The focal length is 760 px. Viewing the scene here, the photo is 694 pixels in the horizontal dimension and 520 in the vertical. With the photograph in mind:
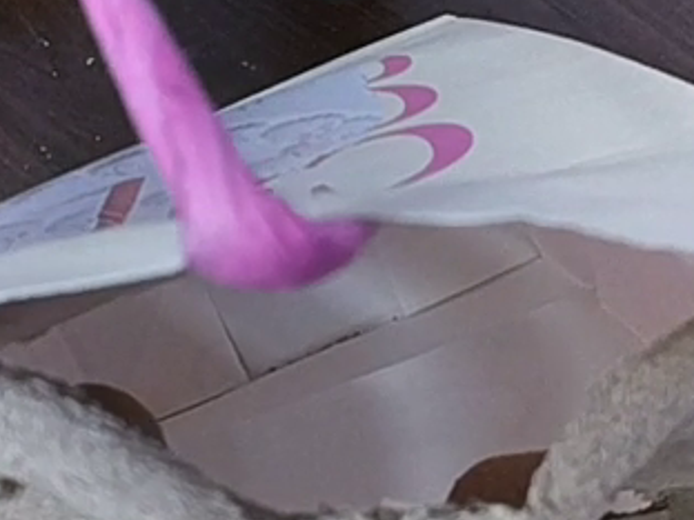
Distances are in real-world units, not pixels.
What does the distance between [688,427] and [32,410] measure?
0.053m

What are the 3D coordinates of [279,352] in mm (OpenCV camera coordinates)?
(-30, 41, 335)

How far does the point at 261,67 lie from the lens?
0.391m

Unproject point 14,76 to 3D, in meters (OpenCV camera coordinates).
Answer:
(-0.190, -0.107, 0.397)

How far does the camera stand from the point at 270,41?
397 mm

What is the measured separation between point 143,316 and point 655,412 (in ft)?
1.026

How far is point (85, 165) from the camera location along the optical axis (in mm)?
375

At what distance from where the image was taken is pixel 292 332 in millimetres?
339

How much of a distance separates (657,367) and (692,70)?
1.278ft

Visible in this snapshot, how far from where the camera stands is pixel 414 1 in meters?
0.404

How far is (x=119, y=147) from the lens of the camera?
378 millimetres

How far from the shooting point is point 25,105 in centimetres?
39.0

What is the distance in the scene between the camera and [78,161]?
37.6 cm

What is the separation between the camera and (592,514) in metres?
0.054

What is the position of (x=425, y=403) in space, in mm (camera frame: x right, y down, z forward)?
(34, 61, 318)
